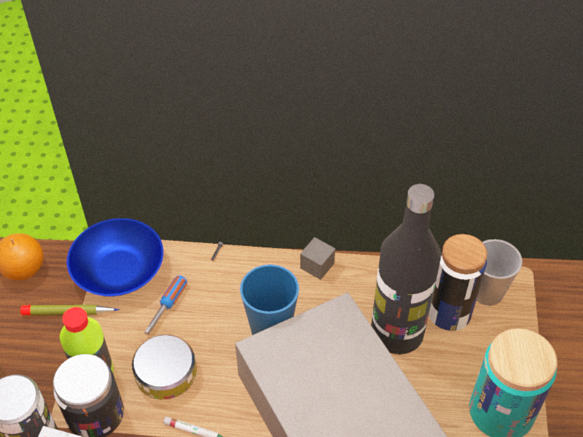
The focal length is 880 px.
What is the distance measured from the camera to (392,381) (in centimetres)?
110.8

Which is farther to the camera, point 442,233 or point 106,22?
point 442,233

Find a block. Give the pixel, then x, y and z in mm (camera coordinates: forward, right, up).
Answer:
[317, 258], at (1287, 38, -58)

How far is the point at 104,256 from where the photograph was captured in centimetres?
133.2

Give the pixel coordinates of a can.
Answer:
(164, 366)

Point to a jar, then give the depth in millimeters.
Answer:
(88,396), 1079 millimeters

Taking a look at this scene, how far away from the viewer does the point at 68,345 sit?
1.123 m

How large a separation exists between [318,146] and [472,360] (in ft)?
1.963

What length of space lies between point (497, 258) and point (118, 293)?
54.3cm

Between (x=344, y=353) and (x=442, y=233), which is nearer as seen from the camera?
(x=344, y=353)

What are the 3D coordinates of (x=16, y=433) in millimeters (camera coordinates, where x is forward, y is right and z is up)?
(1058, -329, -258)

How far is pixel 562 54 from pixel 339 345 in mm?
674

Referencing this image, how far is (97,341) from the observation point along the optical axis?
113.2 cm

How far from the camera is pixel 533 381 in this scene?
1038 mm

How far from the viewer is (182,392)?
3.888 ft

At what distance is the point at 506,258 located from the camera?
1.261m

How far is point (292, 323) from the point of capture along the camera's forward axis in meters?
1.162

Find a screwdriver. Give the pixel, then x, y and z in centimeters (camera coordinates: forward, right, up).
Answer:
(168, 299), at (126.4, -17.6, -11.6)

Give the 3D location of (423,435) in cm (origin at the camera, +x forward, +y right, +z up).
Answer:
(106.3, 15.8, -26.0)

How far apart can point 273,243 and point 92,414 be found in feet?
2.882
